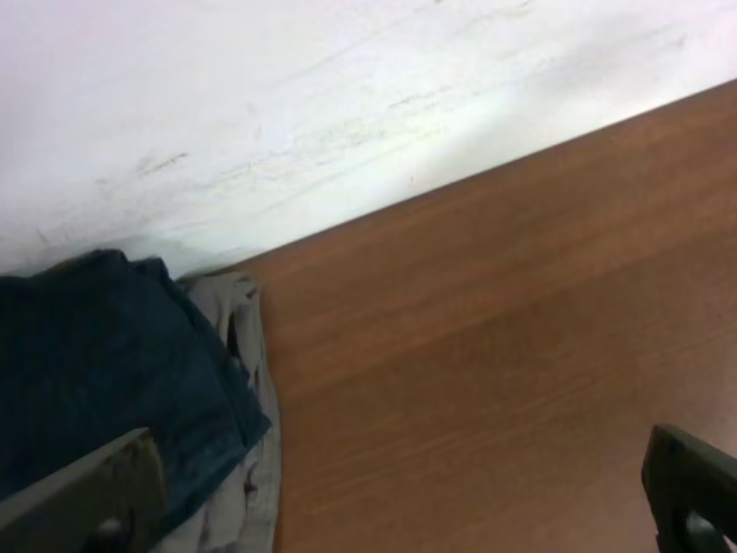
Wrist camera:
From the look of it, the spot at (556,269) is 47.5 cm from the camera.
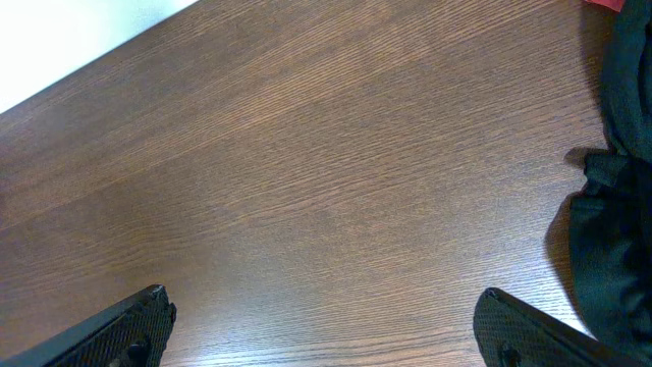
From the look of it, the spot at (548,27) is 27.1 cm from the camera.
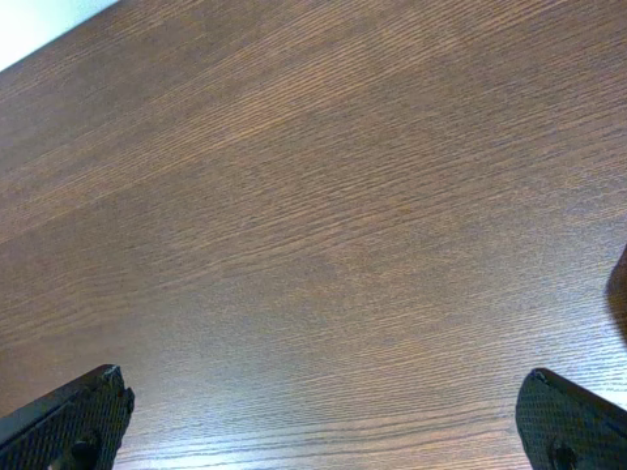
From the look of it, the spot at (123,327) is 40.1 cm from the camera.
